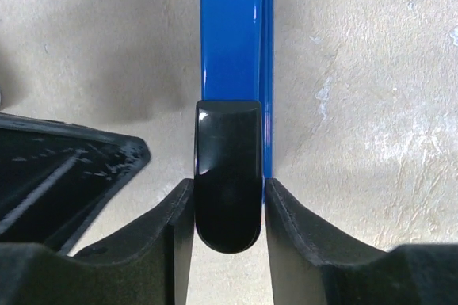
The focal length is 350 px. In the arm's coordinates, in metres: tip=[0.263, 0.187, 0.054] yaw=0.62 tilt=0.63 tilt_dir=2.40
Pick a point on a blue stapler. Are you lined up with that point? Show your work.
Blue stapler: at (233, 115)
Spot straight below the gripper: (230, 185)
Gap right in the picture ≈ 0.002 m
Gap up in the picture ≈ 0.033 m
Picture right, in the arm's axes = (cos(yaw), sin(yaw)) = (cos(0.62), sin(0.62)) = (0.814, 0.581)
Picture up, in the arm's axes = (-sin(yaw), cos(yaw)) = (-0.581, 0.814)
Move = gap right × picture right + gap up × picture up = 0.002 × (0.814, 0.581) + 0.033 × (-0.581, 0.814) = (-0.018, 0.028) m
Goal = tip + move = (0.263, 0.187) + (-0.018, 0.028) = (0.245, 0.215) m
Length of the move = √((-0.018)² + 0.028²) = 0.033 m
Lined up (within 0.02 m)? 0.033 ≥ 0.02, so no
